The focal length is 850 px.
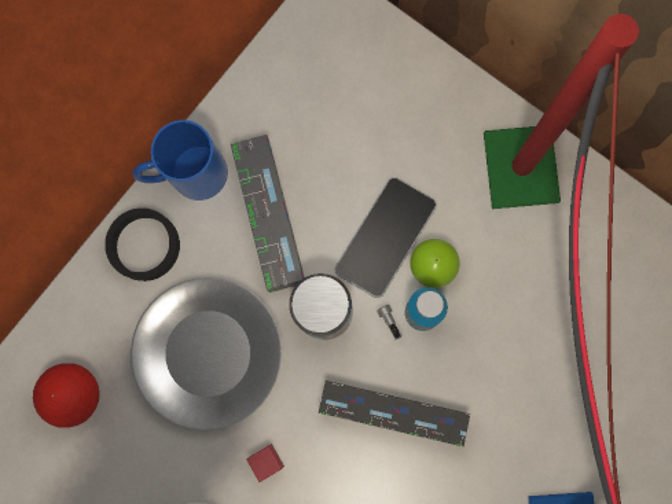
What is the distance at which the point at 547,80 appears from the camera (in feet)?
3.947

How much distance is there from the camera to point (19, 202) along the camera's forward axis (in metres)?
1.975

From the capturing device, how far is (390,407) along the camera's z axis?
1.048 meters

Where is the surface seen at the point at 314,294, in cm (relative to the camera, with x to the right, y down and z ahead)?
(-2.6, 5.0, 100.0)

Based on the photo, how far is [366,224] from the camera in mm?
1114

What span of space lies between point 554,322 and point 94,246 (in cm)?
61.1

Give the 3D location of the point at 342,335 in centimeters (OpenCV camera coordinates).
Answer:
(0.9, 10.8, 110.2)

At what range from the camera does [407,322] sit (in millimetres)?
1100

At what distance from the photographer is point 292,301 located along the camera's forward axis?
3.282 ft

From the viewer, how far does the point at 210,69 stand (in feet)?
6.581

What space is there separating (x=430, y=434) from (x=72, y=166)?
1.266 metres

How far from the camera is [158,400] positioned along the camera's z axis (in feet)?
3.551
